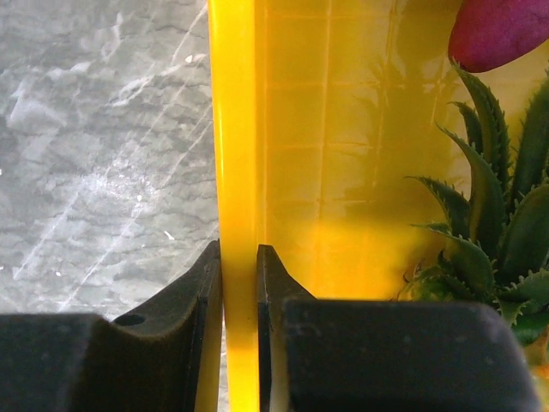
(1) Looking at this photo, what's the depth of point (199, 98)?
A: 0.353 meters B: 0.763 meters C: 0.075 meters D: 0.163 meters
Solution: D: 0.163 meters
(2) What's the length of the vector from point (527, 323) to point (50, 248)?
A: 0.391 meters B: 0.215 meters
Solution: B: 0.215 meters
(3) I'm checking: point (409, 219) further than 0.3 meters from the camera?
A: No B: Yes
Solution: A: No
(4) How far apart, point to point, are point (409, 219) and point (199, 98)?
A: 0.115 meters B: 0.400 meters C: 0.214 meters
Solution: A: 0.115 meters
(5) Who's closer to the camera, point (527, 323) or point (46, 193)?
A: point (527, 323) B: point (46, 193)
Solution: A: point (527, 323)
(6) Next: point (225, 211) or point (57, 32), which is closer to the camera?
A: point (225, 211) B: point (57, 32)
Solution: A: point (225, 211)
(7) depth from camera for point (50, 248)
A: 0.185 meters B: 0.054 meters C: 0.100 meters
Solution: A: 0.185 meters
(8) How long would a straight line from point (46, 193) to point (57, 32) be?
A: 0.123 meters B: 0.043 meters C: 0.073 meters
Solution: C: 0.073 meters
